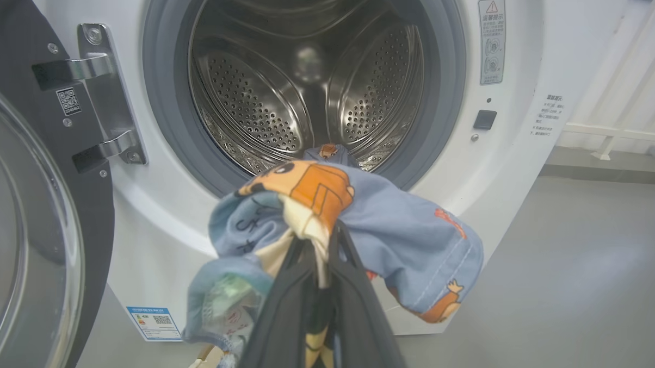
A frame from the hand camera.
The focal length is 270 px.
Is the point at 457,298 or the point at 354,72 the nearer one?

The point at 457,298.

Which of the point at 608,340 and the point at 410,263 is at the greater distance from the camera?

The point at 608,340.

The point at 563,345 — depth?

21.9 inches.

What's the 3D distance the point at 436,108 to the point at 563,345?

25.1 inches.

Could you estimate how far the point at 436,108 is from the camera?

12.0 inches.

What's the as-the-crow-flies distance from the point at 354,72 to the point at 410,263?

22.7 inches.

